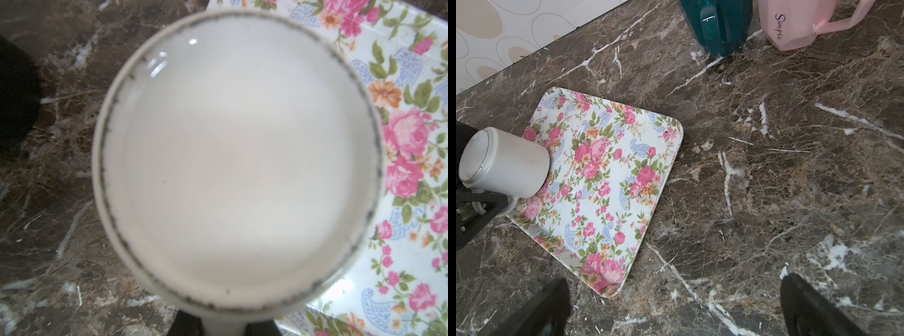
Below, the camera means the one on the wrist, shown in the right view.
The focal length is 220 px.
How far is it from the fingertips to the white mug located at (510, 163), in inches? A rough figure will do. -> 12 in
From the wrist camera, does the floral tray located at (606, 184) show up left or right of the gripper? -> left
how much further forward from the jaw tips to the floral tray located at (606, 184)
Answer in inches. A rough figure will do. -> 8 in
